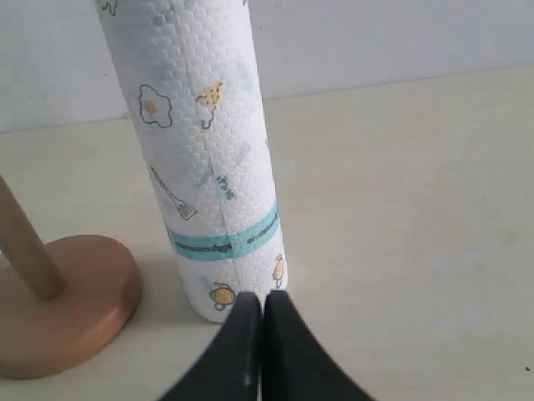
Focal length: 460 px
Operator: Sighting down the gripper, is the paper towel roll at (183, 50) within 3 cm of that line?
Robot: No.
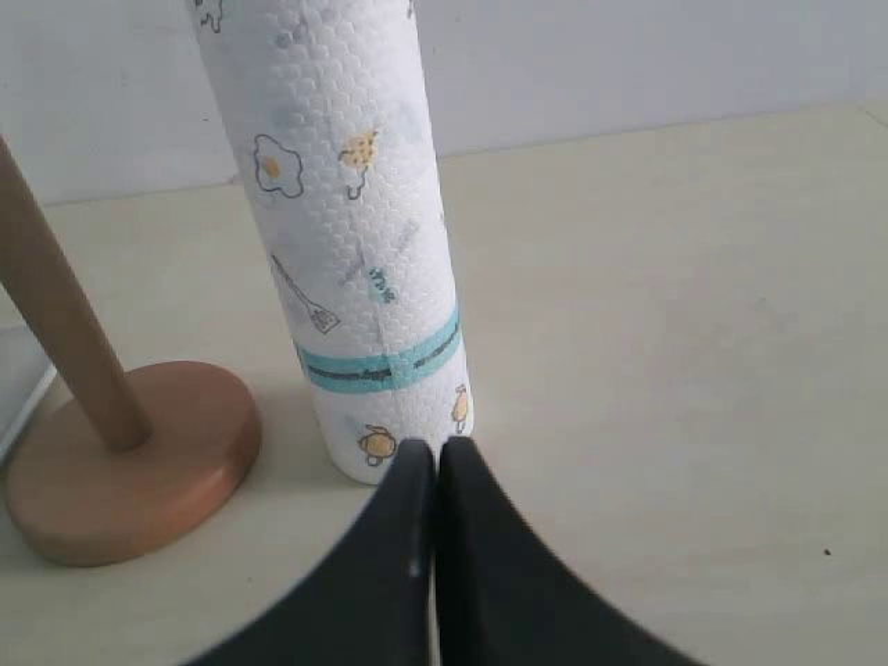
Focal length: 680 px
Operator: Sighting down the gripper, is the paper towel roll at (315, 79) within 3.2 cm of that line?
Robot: No.
